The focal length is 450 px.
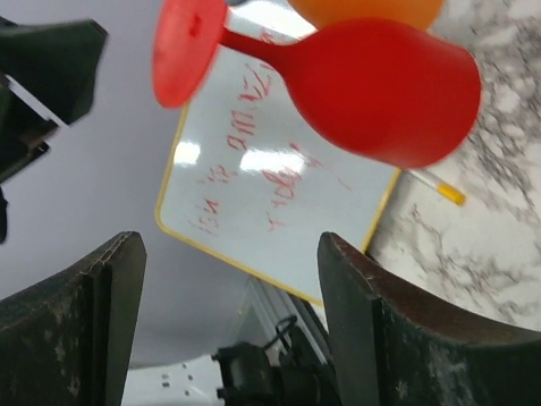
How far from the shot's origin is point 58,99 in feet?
0.826

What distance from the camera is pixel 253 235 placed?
0.588 meters

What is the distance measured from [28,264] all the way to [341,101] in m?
0.684

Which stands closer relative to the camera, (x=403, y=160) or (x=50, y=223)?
(x=403, y=160)

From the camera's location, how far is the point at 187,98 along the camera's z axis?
0.176 metres

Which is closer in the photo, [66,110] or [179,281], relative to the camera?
[66,110]

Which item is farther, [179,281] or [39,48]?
[179,281]

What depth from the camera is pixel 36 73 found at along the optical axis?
0.807 feet

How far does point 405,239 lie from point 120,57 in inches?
18.22

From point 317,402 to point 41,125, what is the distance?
1.631 feet

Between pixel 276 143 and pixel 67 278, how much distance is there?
464mm

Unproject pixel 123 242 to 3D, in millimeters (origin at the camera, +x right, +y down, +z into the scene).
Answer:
(-43, 11, 128)

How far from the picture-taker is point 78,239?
2.414 feet

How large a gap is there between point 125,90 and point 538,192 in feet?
1.774

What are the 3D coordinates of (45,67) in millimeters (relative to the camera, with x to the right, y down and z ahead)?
(-127, -77, 240)

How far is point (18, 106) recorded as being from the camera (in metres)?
0.268

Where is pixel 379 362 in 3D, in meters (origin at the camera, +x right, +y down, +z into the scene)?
(0.019, 0.028, 0.082)

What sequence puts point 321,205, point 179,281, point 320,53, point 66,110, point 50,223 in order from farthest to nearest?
point 179,281 > point 50,223 > point 321,205 > point 66,110 > point 320,53

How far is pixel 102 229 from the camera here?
0.741m

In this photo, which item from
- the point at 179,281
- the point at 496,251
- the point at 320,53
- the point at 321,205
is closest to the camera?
the point at 320,53

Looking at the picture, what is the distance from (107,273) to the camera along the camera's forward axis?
10.7 cm

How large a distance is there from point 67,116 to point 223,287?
65.5 cm

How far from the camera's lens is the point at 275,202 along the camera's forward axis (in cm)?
56.9
